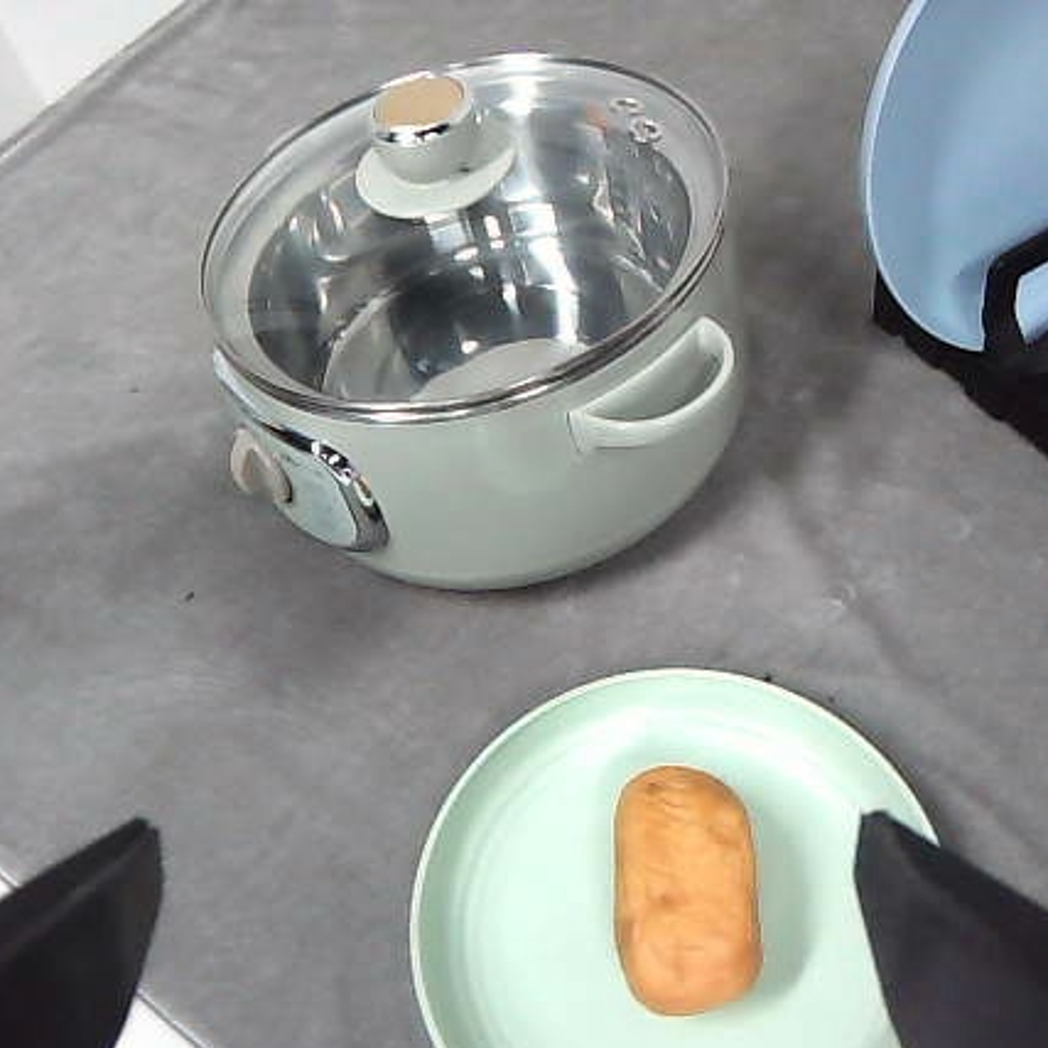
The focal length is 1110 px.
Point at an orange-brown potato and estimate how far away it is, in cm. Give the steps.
Position in the image: (688, 926)
Opposite edges: (676, 768), (694, 1012)
Span in the image = √((694 − 676)² + (1012 − 768)²) = 245 px
Physical span ≈ 8.8 cm
Distance from the camera = focal length × physical span ÷ span in the image = 1110 × 8.8 ÷ 245 = 39.9 cm
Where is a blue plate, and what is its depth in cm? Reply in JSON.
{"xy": [1014, 109], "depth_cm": 50.8}
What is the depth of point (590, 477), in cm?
45.8
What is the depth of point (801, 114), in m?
0.709
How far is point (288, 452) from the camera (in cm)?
46.7
